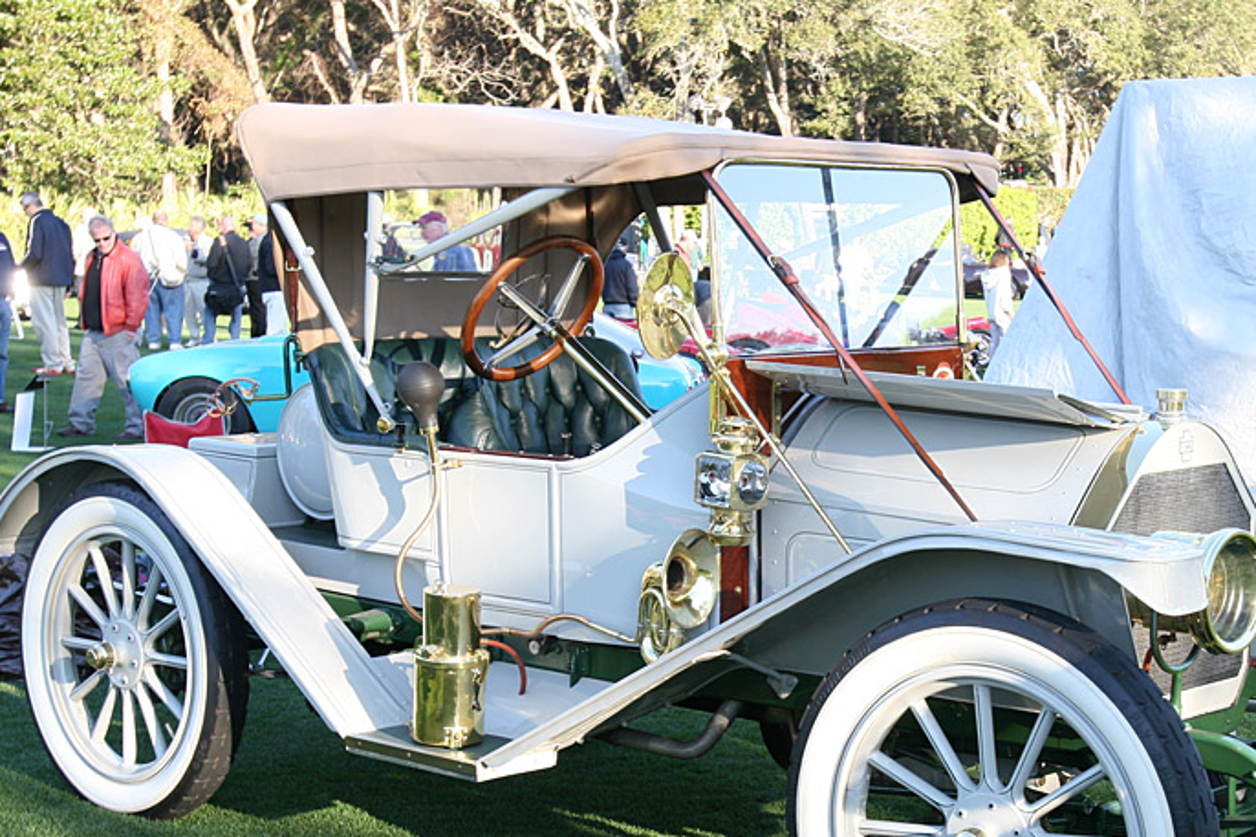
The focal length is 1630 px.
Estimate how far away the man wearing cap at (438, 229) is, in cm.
804.7
